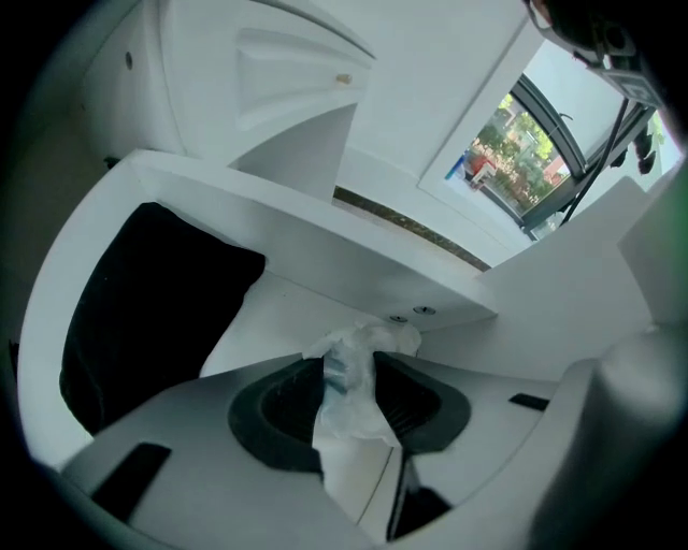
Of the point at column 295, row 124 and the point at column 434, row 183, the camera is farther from the point at column 434, row 183.
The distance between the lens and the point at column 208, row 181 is 5.8cm.
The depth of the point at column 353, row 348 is 9.4cm.
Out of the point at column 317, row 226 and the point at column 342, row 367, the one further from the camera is the point at column 342, row 367.
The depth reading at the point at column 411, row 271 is 7.1cm.
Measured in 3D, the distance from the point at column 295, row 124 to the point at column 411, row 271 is 24.6cm.
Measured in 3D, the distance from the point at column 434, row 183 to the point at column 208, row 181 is 90.4cm.
